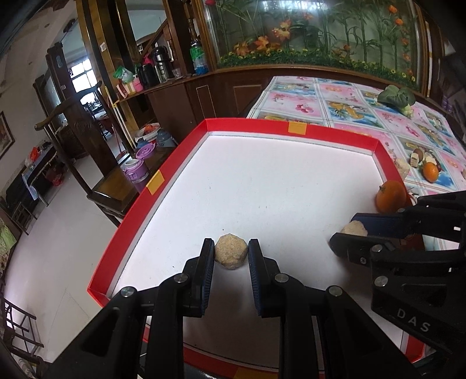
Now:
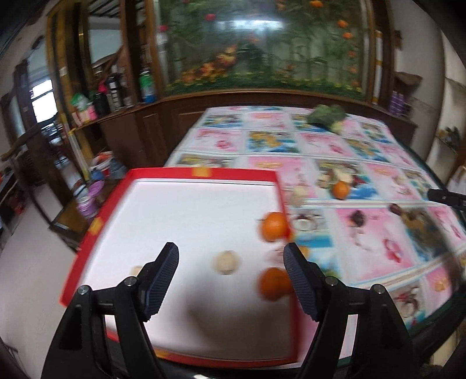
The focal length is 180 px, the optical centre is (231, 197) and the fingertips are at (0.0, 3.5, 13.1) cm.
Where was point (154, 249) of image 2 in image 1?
[240, 215]
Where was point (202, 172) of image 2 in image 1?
[297, 128]
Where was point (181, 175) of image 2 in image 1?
[269, 129]
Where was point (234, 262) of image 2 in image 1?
[365, 233]
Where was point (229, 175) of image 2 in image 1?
[328, 136]
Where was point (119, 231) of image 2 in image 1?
[186, 191]
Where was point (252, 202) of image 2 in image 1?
[358, 169]
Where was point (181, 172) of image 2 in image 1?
[270, 126]
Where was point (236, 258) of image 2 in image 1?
[365, 229]
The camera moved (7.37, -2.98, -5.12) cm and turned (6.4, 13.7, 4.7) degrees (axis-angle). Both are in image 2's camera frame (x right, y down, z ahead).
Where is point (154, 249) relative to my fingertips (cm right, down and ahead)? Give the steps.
Match in image 1: (240, 215)
Lens distortion: too large to triangulate
Depth ≈ 20.1 cm
Right of the camera ≈ -9.5 cm
Down from the camera ≈ 6.5 cm
Offset = (right, down, depth) − fingertips = (-9.5, 6.5, 20.1) − (0.0, 3.5, 13.1) = (-9.5, 3.0, 7.0) cm
If I closed now, would that point be between the fingertips? no
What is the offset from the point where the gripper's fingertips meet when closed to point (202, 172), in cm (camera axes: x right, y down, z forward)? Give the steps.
Match in image 1: (297, 128)
Lens distortion: too large to triangulate
Depth ≈ 28.7 cm
Right of the camera = (x − centre x) × depth ÷ focal length = (202 − 231) × 28.7 ÷ 180 = -4.6 cm
Down from the camera = (y − centre y) × depth ÷ focal length = (172 − 197) × 28.7 ÷ 180 = -4.0 cm
Offset = (right, down, depth) − fingertips = (-4.6, -4.0, 28.7) − (0.0, 3.5, 13.1) = (-4.6, -7.5, 15.6) cm
If I closed now, would that point be between the fingertips? no
